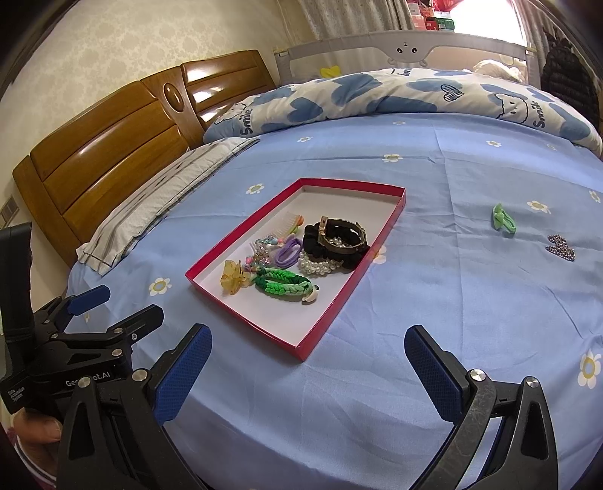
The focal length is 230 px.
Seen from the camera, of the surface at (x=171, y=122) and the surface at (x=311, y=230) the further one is the surface at (x=171, y=122).
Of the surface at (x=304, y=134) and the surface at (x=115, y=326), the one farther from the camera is the surface at (x=304, y=134).
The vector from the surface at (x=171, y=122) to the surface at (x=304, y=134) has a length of seventy-one centimetres.
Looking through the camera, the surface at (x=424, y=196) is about thirty-three centimetres away.
